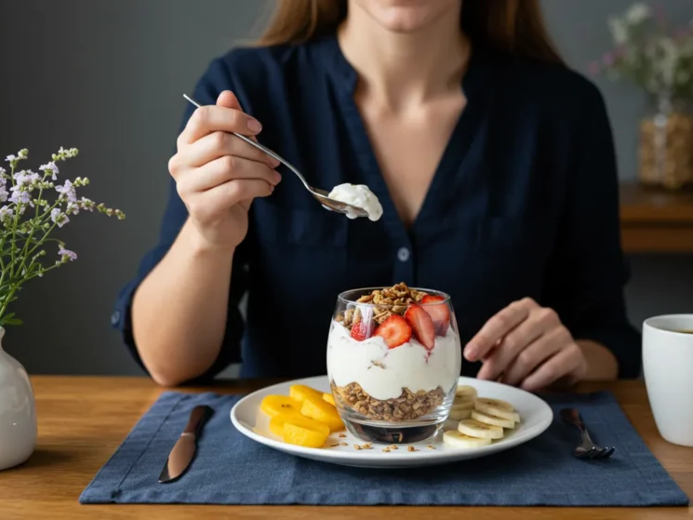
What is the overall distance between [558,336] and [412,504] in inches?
17.8

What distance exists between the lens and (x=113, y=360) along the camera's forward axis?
313 cm

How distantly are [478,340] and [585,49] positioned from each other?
80.3 inches

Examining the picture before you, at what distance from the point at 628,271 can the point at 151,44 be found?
1863mm

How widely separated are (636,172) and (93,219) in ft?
5.48

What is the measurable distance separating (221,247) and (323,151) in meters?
0.37

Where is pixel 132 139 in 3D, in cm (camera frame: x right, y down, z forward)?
(-65, -37, 304)

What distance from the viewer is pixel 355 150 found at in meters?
1.53

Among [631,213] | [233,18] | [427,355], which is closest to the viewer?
[427,355]

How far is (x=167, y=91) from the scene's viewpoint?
302 centimetres

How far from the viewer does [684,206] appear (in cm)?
250

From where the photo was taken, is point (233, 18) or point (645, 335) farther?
point (233, 18)

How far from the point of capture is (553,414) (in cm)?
110

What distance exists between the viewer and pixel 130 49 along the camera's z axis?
9.85 ft

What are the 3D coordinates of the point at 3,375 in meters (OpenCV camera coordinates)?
(-0.31, 0.11, 0.92)

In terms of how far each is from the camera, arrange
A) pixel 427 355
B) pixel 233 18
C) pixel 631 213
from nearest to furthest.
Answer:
pixel 427 355, pixel 631 213, pixel 233 18

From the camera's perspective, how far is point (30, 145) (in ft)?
9.87

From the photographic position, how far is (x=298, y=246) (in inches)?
58.4

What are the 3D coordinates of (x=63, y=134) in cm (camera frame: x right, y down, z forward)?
(-85, -38, 302)

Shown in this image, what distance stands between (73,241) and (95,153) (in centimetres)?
28

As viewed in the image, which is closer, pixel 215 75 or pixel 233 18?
pixel 215 75

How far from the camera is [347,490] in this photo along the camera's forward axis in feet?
2.81

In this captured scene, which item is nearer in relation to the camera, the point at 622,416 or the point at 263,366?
the point at 622,416
